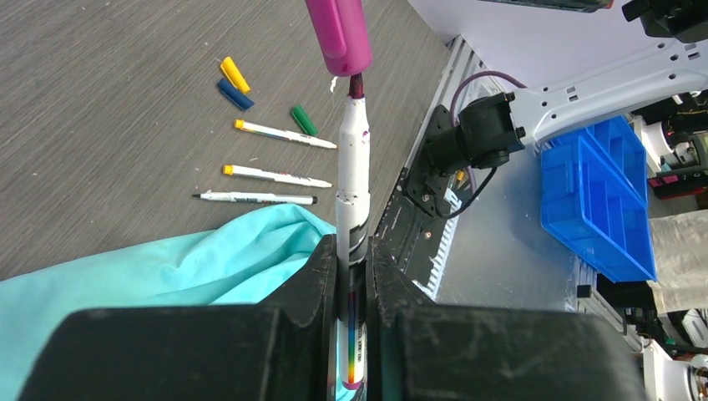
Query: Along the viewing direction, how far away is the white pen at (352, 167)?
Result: The camera is 9.3 centimetres from the white pen at (352, 167).
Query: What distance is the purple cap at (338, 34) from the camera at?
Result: Somewhere near 7.8 centimetres.
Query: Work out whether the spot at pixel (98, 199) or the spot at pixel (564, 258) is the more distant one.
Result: The spot at pixel (564, 258), it's more distant.
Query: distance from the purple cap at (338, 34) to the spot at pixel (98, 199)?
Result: Just about 30.6 centimetres.
